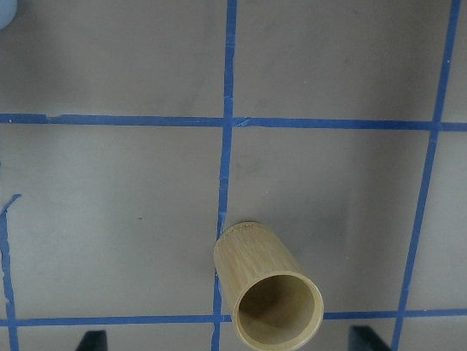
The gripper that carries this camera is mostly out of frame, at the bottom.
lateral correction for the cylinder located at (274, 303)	Right.
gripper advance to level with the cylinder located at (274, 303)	25 centimeters.
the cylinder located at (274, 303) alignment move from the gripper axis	Right by 7 centimeters, down by 8 centimeters.
